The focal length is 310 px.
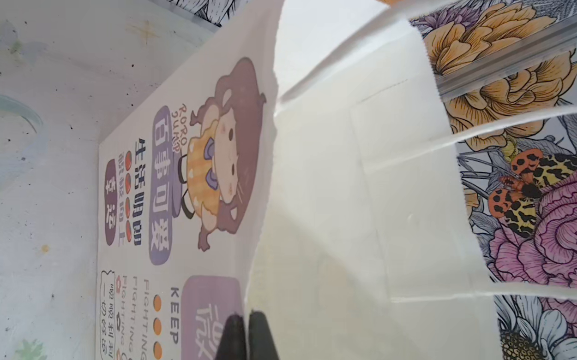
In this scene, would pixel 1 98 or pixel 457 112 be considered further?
pixel 457 112

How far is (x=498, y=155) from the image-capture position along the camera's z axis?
0.68 m

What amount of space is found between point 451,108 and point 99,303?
0.76 meters

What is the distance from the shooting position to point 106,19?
1.111 ft

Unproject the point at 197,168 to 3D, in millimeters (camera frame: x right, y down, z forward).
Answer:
(-40, -5, 130)

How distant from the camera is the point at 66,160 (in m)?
0.28

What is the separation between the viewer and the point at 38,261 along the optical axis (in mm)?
248

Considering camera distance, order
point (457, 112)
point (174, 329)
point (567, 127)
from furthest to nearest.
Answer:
point (457, 112) > point (567, 127) > point (174, 329)

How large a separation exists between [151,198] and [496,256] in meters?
0.71

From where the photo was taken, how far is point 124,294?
0.638 ft

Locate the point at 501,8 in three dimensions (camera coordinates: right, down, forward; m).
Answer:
(0.351, -0.272, 0.556)

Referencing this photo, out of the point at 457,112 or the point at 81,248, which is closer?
the point at 81,248

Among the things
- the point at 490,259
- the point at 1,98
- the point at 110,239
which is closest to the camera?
the point at 110,239

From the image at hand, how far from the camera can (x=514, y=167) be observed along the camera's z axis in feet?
2.19

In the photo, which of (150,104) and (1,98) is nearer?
(150,104)

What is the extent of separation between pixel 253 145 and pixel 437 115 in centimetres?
16.2

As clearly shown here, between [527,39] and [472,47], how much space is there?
3.58 inches

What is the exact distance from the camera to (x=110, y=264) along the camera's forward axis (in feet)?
0.73

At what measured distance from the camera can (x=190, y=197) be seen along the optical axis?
13.2 cm

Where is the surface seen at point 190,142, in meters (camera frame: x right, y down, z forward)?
(-0.045, -0.016, 0.137)

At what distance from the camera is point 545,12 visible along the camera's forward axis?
58.3 cm

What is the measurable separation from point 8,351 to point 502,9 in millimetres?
774

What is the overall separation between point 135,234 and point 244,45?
0.428 feet
